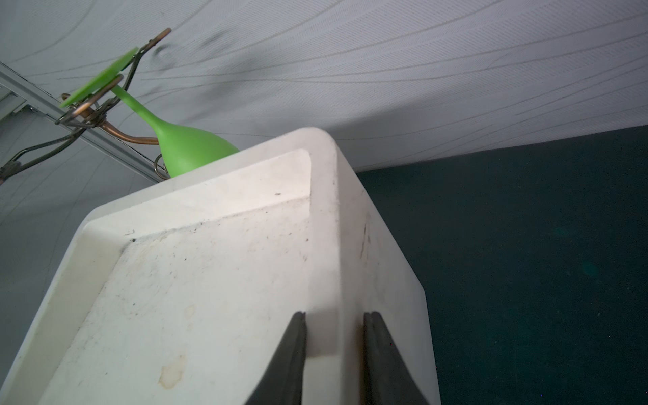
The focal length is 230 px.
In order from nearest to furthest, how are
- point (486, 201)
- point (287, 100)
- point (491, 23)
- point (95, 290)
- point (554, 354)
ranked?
1. point (95, 290)
2. point (554, 354)
3. point (491, 23)
4. point (486, 201)
5. point (287, 100)

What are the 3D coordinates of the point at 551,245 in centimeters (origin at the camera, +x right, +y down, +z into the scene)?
(27.1, 5.2, 27.5)

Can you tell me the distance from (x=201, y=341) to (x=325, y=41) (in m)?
0.337

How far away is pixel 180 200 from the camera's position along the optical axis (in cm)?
16.3

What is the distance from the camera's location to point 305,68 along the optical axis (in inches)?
13.62

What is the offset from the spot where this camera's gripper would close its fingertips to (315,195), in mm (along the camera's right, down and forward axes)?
(-6, -52, 7)

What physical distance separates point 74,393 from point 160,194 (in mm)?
139

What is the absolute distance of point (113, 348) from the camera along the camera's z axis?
0.161 metres

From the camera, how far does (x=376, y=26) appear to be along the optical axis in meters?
0.285

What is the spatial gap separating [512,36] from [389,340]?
0.347 meters

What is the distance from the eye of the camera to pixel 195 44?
1.139ft

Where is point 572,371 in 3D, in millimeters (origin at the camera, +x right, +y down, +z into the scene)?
(238, 156, 220)

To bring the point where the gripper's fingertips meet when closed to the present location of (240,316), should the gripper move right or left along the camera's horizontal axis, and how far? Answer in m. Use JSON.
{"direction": "left", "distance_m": 0.050}

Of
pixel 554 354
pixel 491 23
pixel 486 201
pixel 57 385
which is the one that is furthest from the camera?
pixel 486 201

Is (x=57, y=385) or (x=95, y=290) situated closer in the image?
(x=57, y=385)

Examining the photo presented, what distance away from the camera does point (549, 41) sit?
0.840ft

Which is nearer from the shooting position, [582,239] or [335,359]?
[335,359]

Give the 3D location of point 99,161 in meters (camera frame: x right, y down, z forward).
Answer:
(-0.576, -0.089, 0.572)

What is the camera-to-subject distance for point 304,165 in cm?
12.5

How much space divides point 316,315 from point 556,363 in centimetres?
30.0

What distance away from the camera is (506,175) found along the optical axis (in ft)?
1.117

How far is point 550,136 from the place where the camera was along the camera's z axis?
0.341 meters

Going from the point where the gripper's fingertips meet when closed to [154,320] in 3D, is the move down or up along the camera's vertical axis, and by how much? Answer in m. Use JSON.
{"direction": "down", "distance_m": 0.028}

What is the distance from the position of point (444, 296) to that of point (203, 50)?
48.3 centimetres

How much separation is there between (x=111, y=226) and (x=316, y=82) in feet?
1.010

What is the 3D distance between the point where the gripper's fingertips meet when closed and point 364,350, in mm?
25

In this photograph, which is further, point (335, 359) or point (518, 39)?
point (518, 39)
